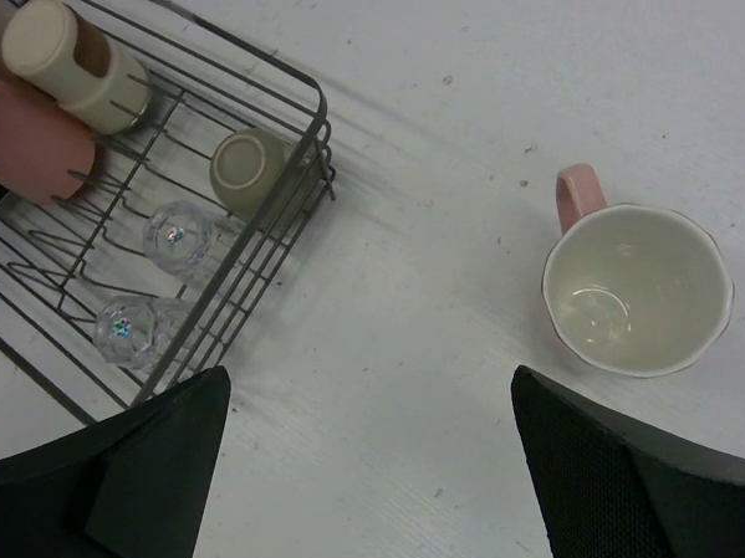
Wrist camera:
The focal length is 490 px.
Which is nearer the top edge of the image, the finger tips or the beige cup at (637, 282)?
The beige cup at (637, 282).
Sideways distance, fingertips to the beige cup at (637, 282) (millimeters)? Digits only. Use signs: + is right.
149
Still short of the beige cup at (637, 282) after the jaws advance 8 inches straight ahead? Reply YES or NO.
NO.
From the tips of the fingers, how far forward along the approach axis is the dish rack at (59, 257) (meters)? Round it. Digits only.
0.25
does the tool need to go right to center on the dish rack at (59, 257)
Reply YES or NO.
NO.
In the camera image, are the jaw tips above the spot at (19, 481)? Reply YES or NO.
YES.
